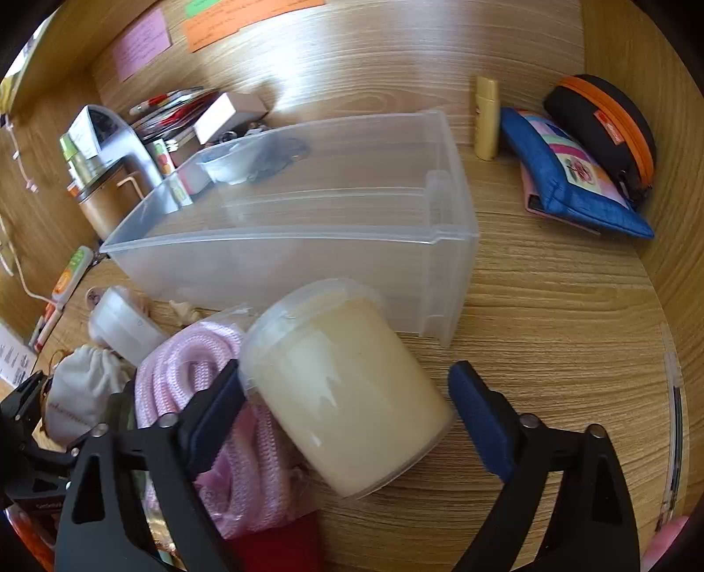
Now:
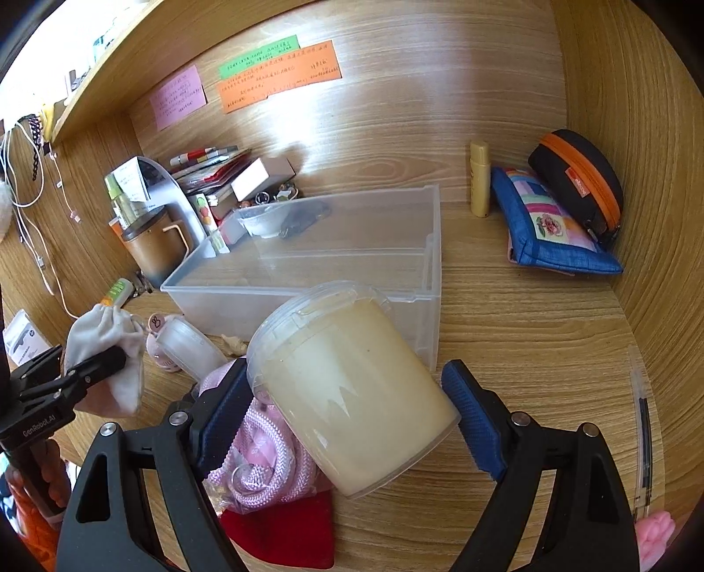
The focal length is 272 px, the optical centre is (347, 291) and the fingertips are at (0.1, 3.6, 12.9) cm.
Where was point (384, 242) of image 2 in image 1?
[375, 181]
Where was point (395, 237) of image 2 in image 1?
[388, 175]
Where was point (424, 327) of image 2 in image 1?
[434, 288]
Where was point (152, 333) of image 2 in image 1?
[89, 312]
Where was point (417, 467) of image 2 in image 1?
[422, 463]
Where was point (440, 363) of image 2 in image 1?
[457, 335]
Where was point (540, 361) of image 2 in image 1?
[575, 336]
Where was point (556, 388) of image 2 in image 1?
[595, 372]
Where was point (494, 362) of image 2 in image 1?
[523, 335]
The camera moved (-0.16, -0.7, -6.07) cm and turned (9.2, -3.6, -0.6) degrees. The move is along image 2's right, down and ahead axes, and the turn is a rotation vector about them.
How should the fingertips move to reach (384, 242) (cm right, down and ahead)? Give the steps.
In image 1: (375, 181)
Lens distortion: too large to triangulate
Depth ≈ 31.0 cm
Right of the camera ≈ 4.3 cm
Down from the camera ≈ -5.8 cm
From the fingertips = (right, down, depth) − fingertips = (4.3, -5.8, 31.0) − (0.1, 3.6, 12.9) = (4.2, -9.4, 18.1) cm
Would closing now pinch that exact spot? no
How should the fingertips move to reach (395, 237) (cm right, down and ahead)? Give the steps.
In image 1: (388, 175)
Lens distortion: too large to triangulate
Depth ≈ 30.2 cm
Right of the camera = (x − centre x) × depth ÷ focal length = (395 − 347) × 30.2 ÷ 272 = 5.3 cm
Down from the camera = (y − centre y) × depth ÷ focal length = (237 − 291) × 30.2 ÷ 272 = -6.0 cm
From the fingertips = (right, down, depth) − fingertips = (5.3, -6.0, 30.2) − (0.1, 3.6, 12.9) = (5.2, -9.6, 17.3) cm
Would closing now pinch that exact spot? no
